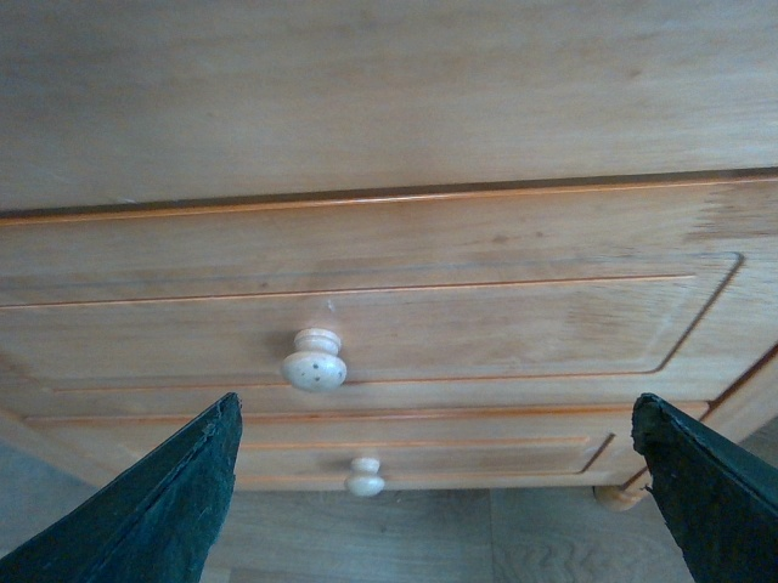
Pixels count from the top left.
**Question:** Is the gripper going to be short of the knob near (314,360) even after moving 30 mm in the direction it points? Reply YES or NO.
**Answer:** YES

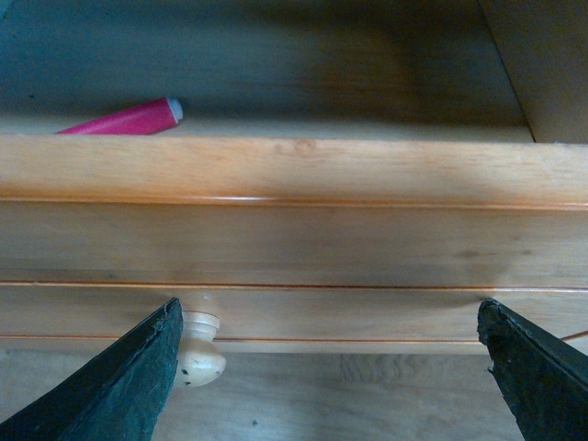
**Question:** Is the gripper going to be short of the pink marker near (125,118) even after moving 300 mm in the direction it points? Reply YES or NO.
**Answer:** NO

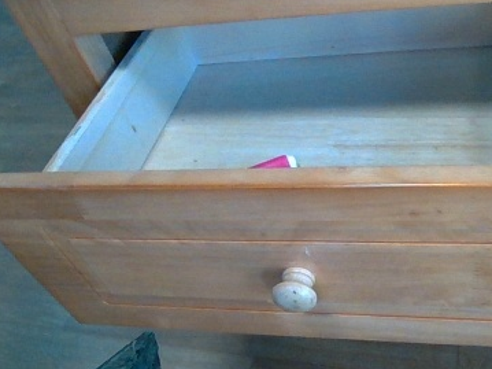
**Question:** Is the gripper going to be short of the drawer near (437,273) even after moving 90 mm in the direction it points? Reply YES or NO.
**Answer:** YES

